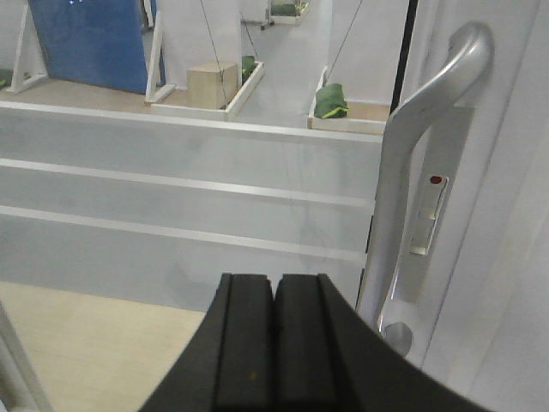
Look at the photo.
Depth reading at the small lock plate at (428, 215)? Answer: approx. 36.4cm
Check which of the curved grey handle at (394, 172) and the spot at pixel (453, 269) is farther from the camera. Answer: the spot at pixel (453, 269)
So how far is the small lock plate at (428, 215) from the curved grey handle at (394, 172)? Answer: approx. 8.9cm
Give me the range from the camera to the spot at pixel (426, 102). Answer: approx. 27.1cm
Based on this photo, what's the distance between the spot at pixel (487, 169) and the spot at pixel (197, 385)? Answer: approx. 32.2cm
